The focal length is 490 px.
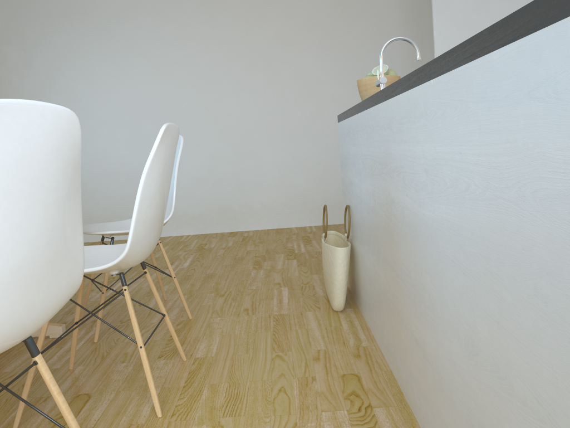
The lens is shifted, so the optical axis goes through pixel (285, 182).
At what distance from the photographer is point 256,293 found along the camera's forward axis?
108 inches

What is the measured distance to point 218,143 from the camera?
16.1ft

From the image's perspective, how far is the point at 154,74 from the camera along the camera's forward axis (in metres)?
4.86

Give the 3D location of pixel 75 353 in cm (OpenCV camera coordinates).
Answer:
(-87, 71, 206)

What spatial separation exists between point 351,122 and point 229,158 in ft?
9.36

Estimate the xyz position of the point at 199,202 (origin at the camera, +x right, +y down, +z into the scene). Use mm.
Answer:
(-858, 198, 4949)

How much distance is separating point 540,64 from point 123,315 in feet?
7.80

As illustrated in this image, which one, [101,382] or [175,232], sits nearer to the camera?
[101,382]

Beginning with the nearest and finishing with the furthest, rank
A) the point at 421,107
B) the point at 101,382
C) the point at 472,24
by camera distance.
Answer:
the point at 421,107 < the point at 101,382 < the point at 472,24

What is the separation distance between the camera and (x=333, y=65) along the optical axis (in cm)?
488

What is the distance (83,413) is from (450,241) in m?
1.28

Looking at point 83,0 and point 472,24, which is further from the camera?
point 83,0

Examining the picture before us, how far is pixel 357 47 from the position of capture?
4.87 meters

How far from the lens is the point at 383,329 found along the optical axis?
1.80 metres

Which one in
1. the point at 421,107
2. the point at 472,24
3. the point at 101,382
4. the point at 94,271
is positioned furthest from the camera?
the point at 472,24

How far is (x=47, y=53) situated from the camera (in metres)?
4.83

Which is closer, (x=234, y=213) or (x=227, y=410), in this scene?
(x=227, y=410)

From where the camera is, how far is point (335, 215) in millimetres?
4975

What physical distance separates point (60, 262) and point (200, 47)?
4.15m

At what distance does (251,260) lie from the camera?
3.59 metres

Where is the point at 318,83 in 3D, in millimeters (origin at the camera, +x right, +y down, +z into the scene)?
(334, -981, 4887)

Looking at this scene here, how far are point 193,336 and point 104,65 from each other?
353cm

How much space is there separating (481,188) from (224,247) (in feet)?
11.5
